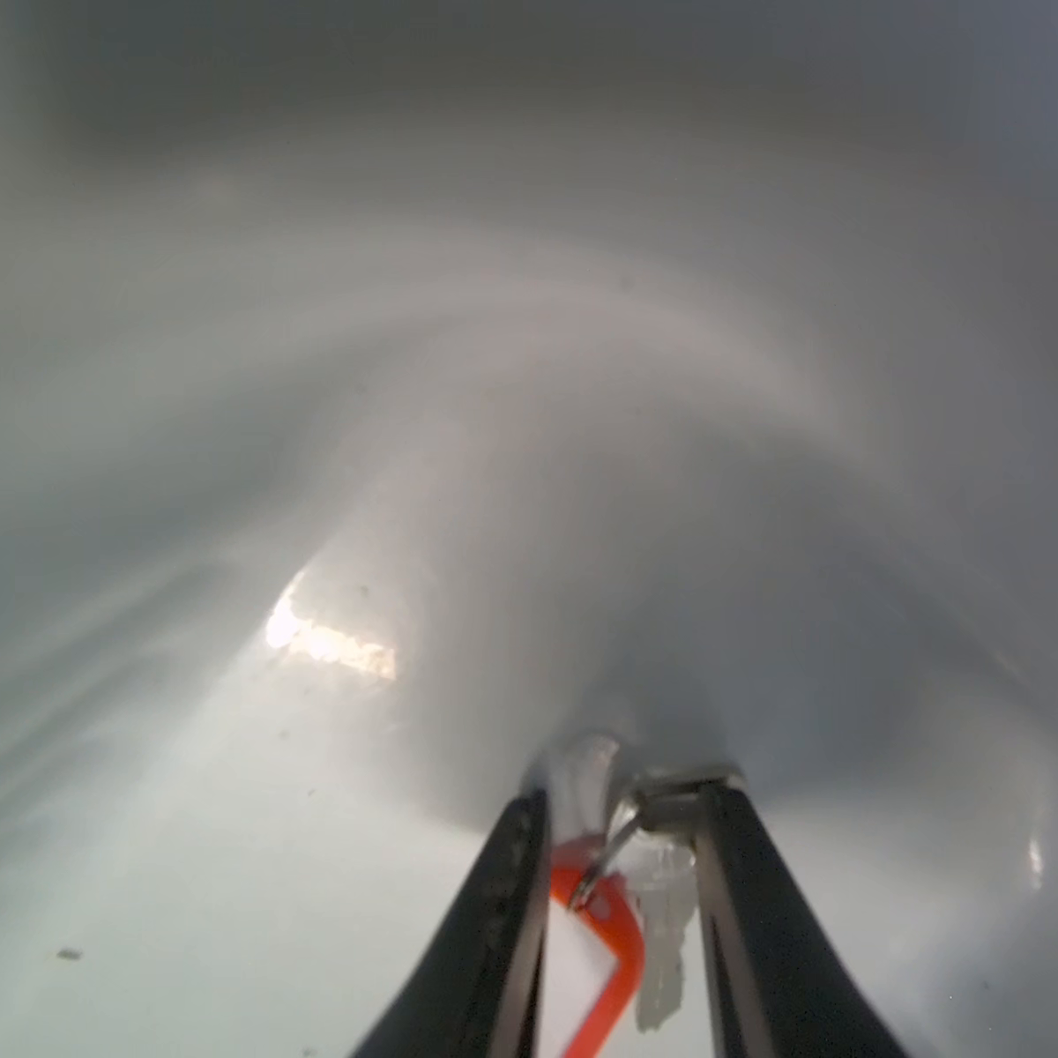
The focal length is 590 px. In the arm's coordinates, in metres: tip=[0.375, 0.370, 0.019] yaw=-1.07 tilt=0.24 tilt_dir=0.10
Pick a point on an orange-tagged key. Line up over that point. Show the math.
Orange-tagged key: at (608, 901)
Spot straight below the gripper: (607, 854)
Offset right in the picture ≈ 0.000 m
Offset up in the picture ≈ -0.004 m
Picture right, in the arm's axes = (cos(yaw), sin(yaw)) = (cos(-1.07), sin(-1.07)) = (0.480, -0.877)
Picture up, in the arm's axes = (-sin(yaw), cos(yaw)) = (0.877, 0.480)
Move = offset right × picture right + offset up × picture up = 0.000 × (0.480, -0.877) + (-0.004) × (0.877, 0.480) = (-0.004, -0.002) m
Target = tip + move = (0.375, 0.370) + (-0.004, -0.002) = (0.371, 0.368) m
Distance to move = √((-0.004)² + (-0.002)²) = 0.004 m
Already lined up (within 0.02 m)? 0.004 < 0.02, so yes
